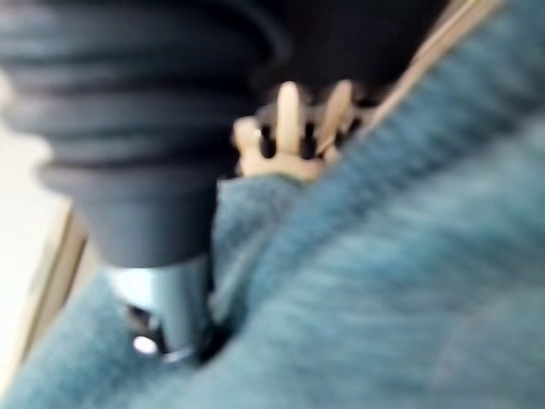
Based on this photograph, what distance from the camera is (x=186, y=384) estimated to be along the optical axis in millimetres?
91

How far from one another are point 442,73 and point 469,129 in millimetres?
17

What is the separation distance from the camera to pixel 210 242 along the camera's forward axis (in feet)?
0.302

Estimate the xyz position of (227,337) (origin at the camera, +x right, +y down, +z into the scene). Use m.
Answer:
(-0.015, 0.047, 0.098)

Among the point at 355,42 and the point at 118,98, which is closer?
the point at 118,98

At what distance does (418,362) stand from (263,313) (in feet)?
0.178

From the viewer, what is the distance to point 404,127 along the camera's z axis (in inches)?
2.59

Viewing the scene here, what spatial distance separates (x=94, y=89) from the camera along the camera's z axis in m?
0.062

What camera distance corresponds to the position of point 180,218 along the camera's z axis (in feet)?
0.257

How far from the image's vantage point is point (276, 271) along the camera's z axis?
0.075 m

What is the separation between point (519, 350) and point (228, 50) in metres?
0.095

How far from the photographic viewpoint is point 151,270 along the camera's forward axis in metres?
0.085

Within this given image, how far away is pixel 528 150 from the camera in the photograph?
55mm

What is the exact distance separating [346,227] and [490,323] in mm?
33

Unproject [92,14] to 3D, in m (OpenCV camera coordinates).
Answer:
(-0.052, -0.060, 0.075)

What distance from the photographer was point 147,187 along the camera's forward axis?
7.2cm

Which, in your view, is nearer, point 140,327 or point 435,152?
point 435,152

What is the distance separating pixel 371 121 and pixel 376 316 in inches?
6.67

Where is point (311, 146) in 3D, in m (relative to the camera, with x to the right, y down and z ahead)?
(0.035, -0.051, 0.196)

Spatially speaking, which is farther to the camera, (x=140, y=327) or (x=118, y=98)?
(x=140, y=327)

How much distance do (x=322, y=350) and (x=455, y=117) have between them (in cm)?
8.0
